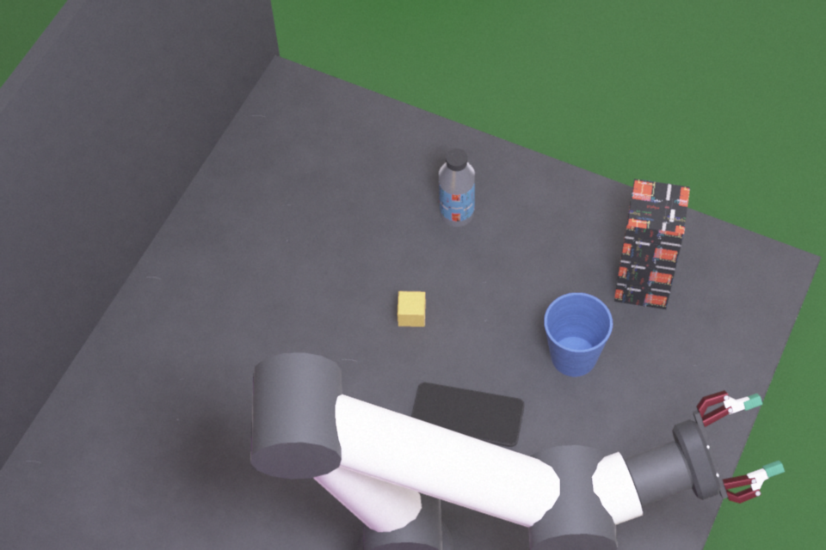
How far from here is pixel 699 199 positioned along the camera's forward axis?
3.28 metres

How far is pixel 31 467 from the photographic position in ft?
6.74

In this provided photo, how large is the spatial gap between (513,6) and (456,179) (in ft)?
5.01

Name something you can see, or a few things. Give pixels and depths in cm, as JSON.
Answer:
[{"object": "block", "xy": [411, 308], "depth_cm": 212.1}, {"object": "phone", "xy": [470, 412], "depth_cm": 206.8}]

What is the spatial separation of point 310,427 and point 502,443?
1.806 ft

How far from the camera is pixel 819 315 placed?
123.24 inches

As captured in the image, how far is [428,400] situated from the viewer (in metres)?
2.08

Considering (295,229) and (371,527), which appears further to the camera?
(295,229)

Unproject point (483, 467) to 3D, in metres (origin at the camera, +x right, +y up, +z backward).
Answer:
(0.075, -0.204, -1.614)

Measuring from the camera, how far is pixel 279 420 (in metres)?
1.55

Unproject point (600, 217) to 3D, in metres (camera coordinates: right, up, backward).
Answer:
(0.273, 0.083, -2.231)

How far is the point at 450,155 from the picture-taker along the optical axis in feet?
6.97

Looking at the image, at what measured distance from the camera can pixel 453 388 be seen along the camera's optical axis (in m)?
2.09

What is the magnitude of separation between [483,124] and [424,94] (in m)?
0.16

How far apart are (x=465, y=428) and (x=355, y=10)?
1742 millimetres

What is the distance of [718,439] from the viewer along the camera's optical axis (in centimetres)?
204.7

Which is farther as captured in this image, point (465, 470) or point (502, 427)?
point (502, 427)

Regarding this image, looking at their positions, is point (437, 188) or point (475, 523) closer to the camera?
point (475, 523)
